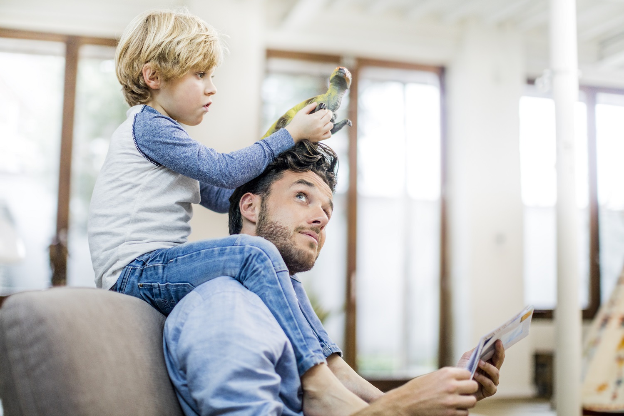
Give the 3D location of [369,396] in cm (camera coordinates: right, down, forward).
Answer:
(15, 49, 142)

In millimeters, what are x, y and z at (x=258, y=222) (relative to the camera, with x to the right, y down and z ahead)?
(-148, 39, 1527)

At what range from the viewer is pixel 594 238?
5.66 meters

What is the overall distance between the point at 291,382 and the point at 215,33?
100 cm

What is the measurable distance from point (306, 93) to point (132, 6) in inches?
66.5

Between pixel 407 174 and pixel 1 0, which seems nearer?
pixel 1 0

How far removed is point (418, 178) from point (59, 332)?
4.70 metres

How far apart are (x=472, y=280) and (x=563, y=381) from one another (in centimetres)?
218

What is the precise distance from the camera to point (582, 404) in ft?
11.6

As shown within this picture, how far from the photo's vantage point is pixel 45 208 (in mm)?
4495

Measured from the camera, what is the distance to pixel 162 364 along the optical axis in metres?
1.10

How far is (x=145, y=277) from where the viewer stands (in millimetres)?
1313

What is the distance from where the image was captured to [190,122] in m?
1.60

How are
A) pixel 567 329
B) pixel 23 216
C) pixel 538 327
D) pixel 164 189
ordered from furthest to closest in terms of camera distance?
1. pixel 538 327
2. pixel 23 216
3. pixel 567 329
4. pixel 164 189

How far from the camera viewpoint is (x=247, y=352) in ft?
3.29

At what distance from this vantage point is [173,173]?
4.86ft

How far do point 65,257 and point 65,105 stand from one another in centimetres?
126

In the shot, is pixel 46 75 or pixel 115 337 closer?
pixel 115 337

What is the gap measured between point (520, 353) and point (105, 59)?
14.8 feet

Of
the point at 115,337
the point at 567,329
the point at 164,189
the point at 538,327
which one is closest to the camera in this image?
the point at 115,337

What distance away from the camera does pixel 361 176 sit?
5.21m

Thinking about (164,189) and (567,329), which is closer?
(164,189)

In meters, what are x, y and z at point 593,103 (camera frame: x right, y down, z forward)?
(2.98, -1.11, 5.82)
